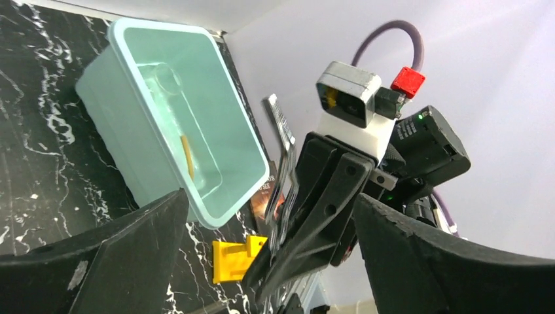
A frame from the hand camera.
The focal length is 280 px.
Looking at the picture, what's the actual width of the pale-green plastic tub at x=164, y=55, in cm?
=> 23.0 centimeters
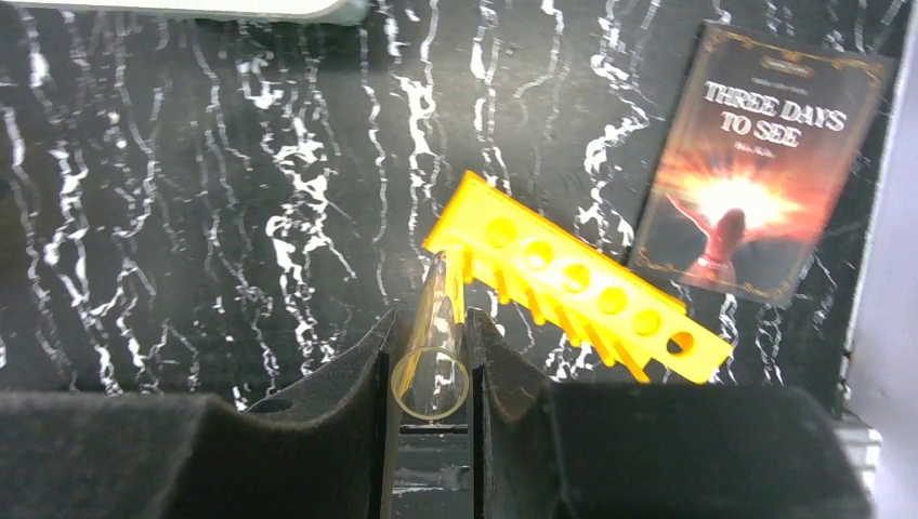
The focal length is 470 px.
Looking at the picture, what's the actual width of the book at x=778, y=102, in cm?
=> 14.8 centimeters
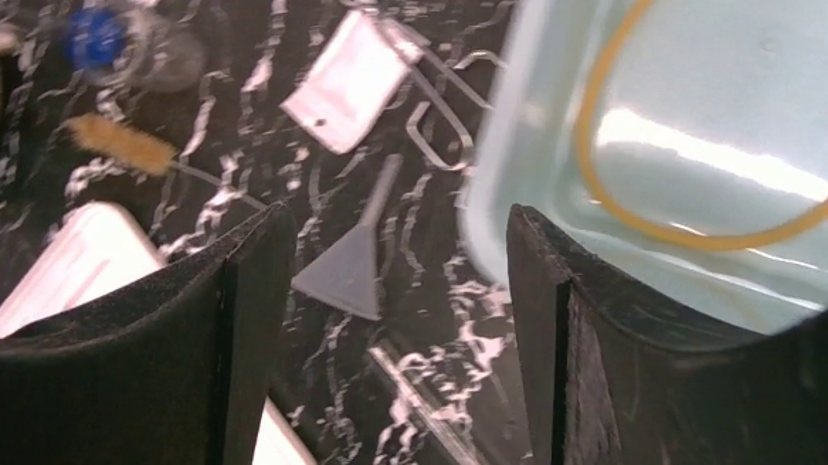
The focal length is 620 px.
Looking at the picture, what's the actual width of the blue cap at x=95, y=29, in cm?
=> 5.0 centimeters
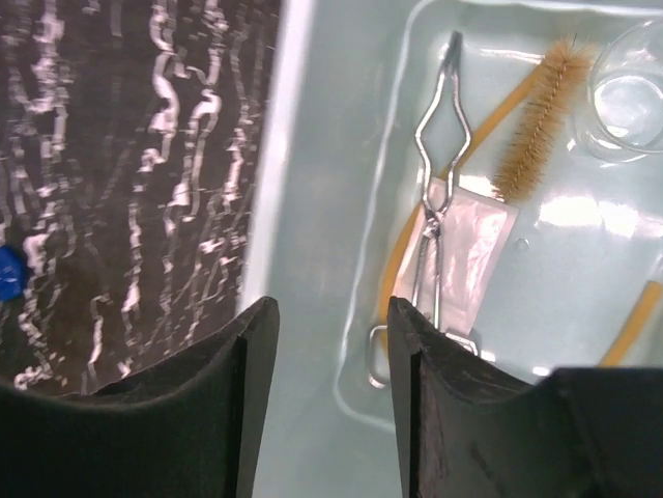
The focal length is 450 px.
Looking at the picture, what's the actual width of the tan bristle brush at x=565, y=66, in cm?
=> 2.3 centimeters
